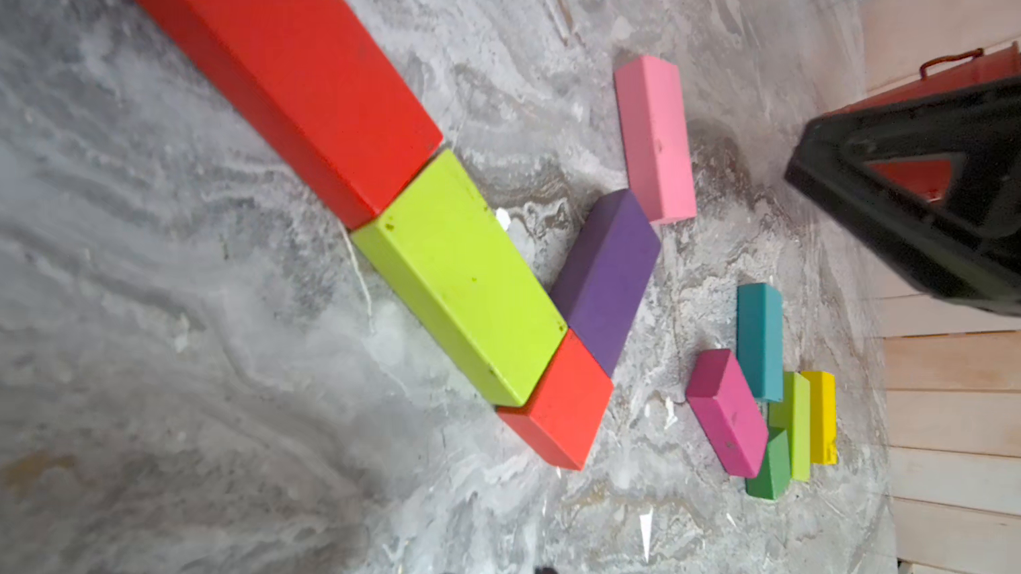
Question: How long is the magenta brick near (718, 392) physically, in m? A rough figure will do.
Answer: 0.06

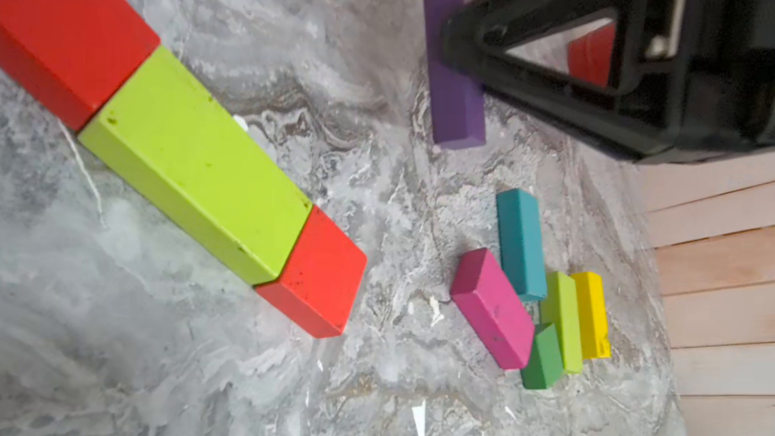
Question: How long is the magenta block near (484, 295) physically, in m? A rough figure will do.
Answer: 0.06

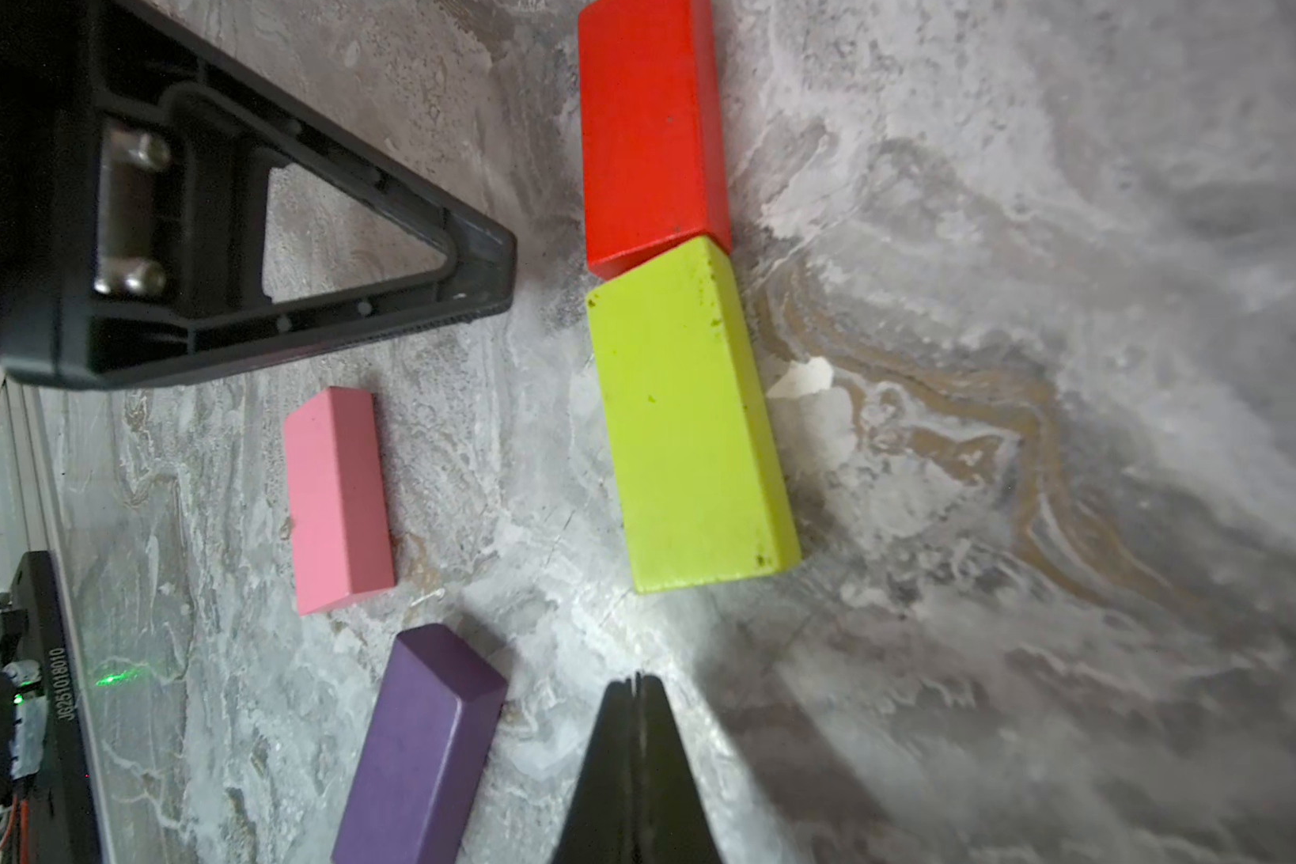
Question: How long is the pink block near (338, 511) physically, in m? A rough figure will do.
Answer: 0.06

